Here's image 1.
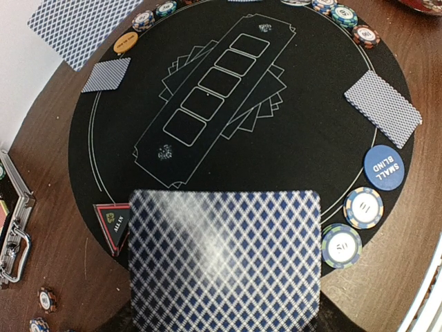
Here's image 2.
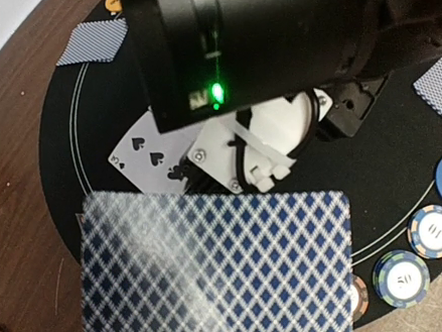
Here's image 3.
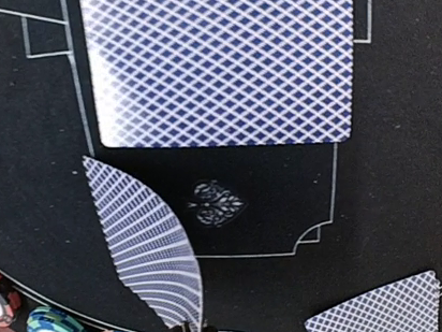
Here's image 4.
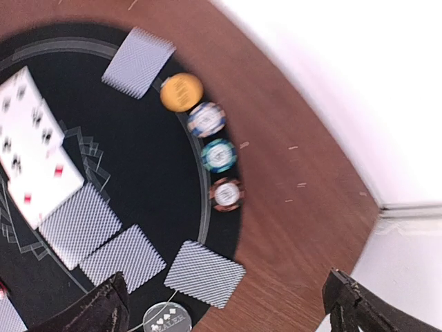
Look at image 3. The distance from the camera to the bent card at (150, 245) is 126 mm.
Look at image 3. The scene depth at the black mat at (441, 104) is 109 mm.
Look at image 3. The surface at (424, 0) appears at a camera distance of 96 mm.
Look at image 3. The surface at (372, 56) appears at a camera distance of 105 mm.
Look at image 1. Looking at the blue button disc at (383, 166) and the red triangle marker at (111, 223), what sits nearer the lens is the blue button disc.
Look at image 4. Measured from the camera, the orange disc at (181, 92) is 291 mm away.
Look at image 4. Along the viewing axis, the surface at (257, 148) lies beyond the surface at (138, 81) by 56 mm.
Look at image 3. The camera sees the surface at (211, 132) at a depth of 118 mm.
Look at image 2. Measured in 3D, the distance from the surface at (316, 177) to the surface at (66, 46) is 336 mm.
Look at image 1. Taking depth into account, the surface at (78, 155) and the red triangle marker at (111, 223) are 123 mm apart.
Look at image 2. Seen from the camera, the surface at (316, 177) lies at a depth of 256 mm.
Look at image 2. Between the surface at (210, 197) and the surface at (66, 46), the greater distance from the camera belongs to the surface at (66, 46).
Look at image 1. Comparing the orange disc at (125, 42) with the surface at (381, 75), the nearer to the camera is the surface at (381, 75).
